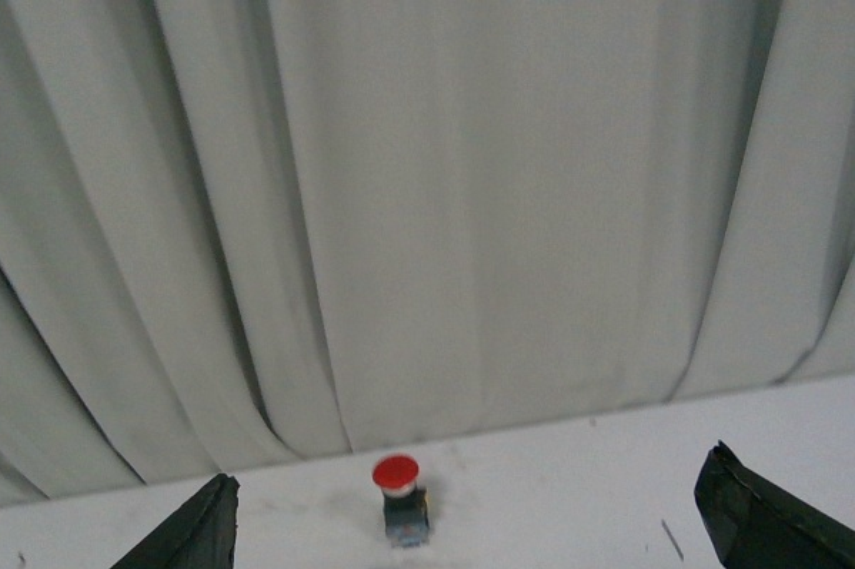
1. in gripper-cam coordinates, is the red-capped button at pixel (400, 495) an up move or a down move?
Down
2. How far is the red-capped button at pixel (400, 495) laterally from where the fingertips are (meters)?
0.008 m left
3. If the hand keeps moving straight where it points, how far until the fingertips are level with the red-capped button at pixel (400, 495) (meters)?
0.261 m
